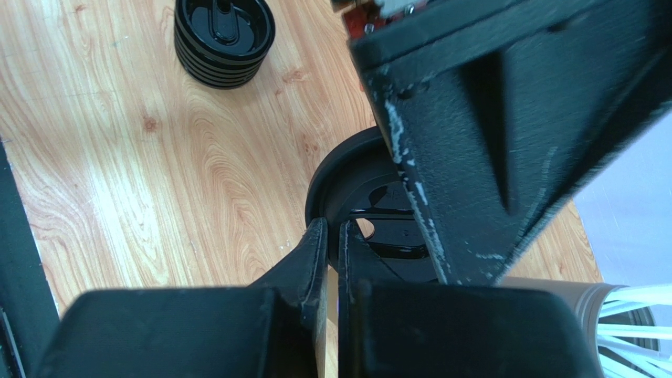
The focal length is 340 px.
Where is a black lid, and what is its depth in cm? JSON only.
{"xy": [224, 29], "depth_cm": 32.1}
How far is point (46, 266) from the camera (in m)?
0.289
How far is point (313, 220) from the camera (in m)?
0.144
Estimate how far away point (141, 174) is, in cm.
33.0
